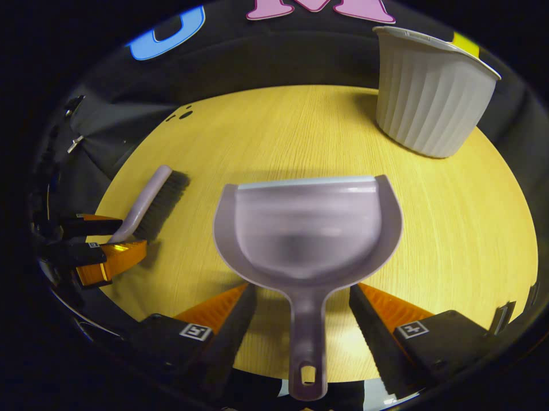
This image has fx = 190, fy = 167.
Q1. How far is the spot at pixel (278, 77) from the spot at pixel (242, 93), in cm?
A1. 8.7 cm

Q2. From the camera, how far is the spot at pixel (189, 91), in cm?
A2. 33.4 cm

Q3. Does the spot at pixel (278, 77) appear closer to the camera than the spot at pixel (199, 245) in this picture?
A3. no

